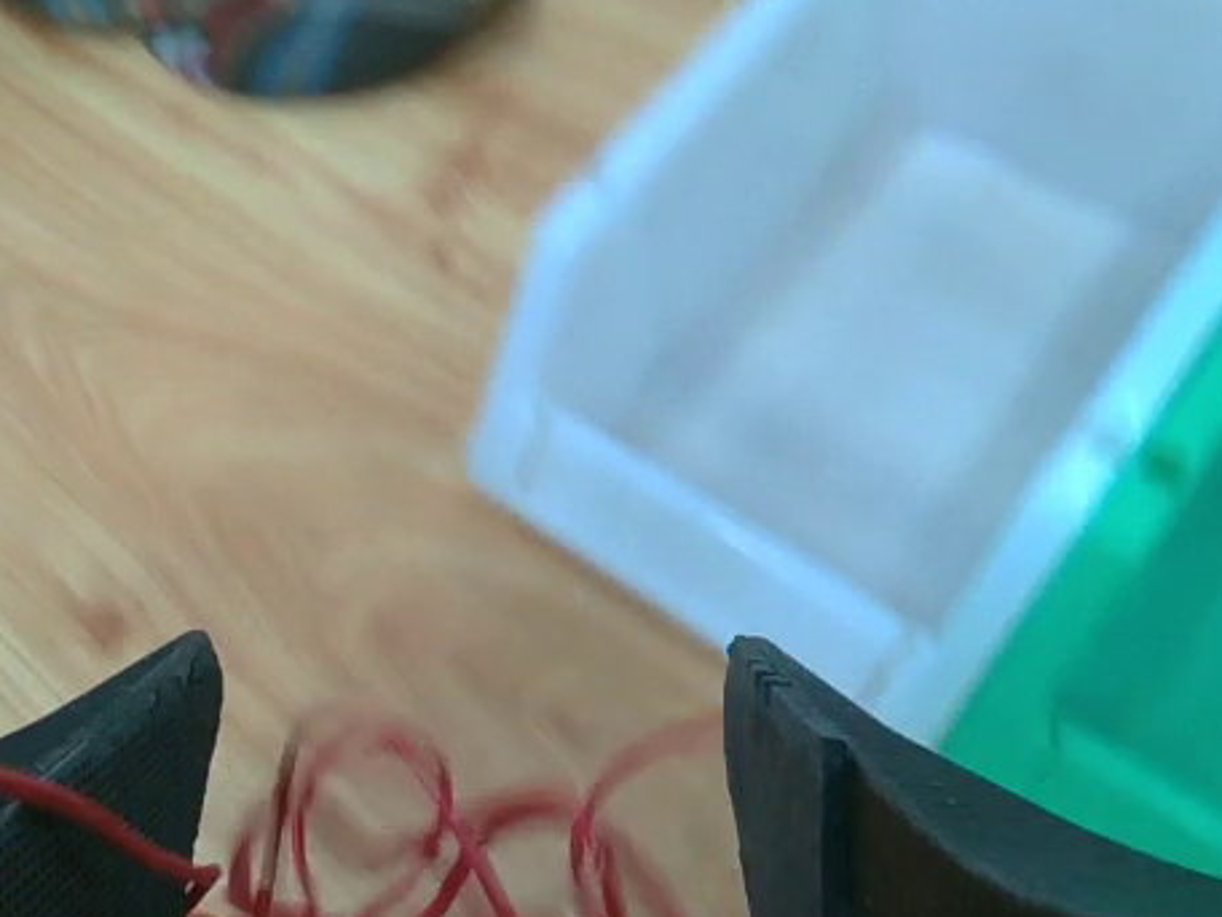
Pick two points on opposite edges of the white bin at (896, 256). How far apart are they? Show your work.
Real size ≈ 11.9 cm
Edge pixels: (690, 63), (1169, 389)
Size in the image = √((1169 - 690)² + (389 - 63)²) = 579 px
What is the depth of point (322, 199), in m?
0.356
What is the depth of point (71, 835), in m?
0.098
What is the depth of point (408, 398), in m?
0.320
